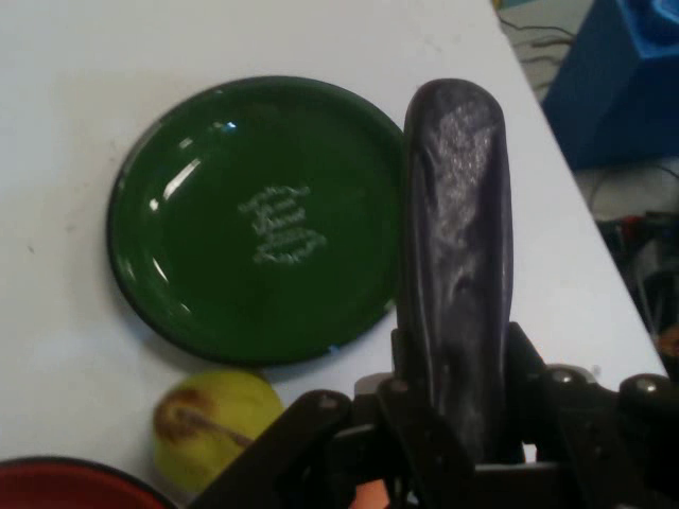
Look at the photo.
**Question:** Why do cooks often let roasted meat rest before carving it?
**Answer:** Resting helps the meat hold on to its juices when it is cut.

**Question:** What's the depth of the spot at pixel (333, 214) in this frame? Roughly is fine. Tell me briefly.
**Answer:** Depth: 475 millimeters.

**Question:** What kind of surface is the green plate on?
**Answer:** It is on a flat white tabletop.

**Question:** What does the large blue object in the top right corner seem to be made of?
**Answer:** Plastic

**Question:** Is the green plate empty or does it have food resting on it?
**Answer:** Empty

